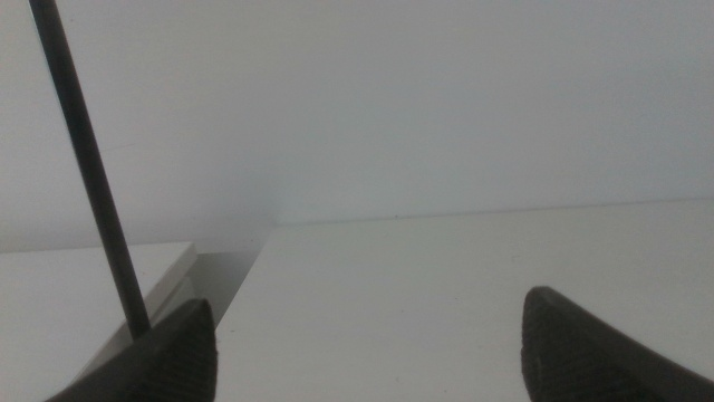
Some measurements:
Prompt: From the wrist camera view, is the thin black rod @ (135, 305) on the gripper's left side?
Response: Yes

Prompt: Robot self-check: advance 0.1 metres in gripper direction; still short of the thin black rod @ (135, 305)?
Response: Yes

